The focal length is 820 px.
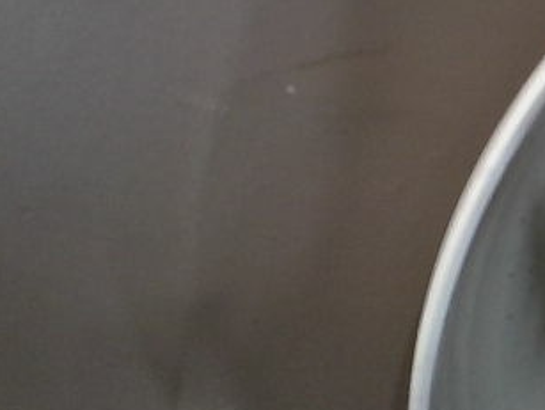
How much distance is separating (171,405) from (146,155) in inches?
2.03

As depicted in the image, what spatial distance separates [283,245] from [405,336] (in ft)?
0.110

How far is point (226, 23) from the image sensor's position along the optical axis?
0.468 feet

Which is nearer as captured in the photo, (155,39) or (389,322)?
(155,39)

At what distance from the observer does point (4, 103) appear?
14.2cm

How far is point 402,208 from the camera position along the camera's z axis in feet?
0.519

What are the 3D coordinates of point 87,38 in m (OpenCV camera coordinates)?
(-0.031, -0.028, 0.140)

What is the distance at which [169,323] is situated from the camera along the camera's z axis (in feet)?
0.523

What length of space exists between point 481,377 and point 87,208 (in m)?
0.086

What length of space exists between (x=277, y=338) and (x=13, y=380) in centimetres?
5.0

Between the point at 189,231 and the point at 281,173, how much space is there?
20 millimetres

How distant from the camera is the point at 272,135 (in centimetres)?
15.0

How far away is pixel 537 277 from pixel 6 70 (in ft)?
0.352

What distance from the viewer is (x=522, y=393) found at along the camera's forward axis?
174 millimetres

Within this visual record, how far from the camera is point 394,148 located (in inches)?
6.07

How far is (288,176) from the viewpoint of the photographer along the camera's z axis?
15.3 cm

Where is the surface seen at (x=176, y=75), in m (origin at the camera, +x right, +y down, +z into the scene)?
(-0.016, -0.022, 0.144)

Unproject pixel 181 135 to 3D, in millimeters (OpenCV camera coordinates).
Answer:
(-16, -12, 148)

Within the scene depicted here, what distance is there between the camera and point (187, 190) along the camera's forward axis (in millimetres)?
151
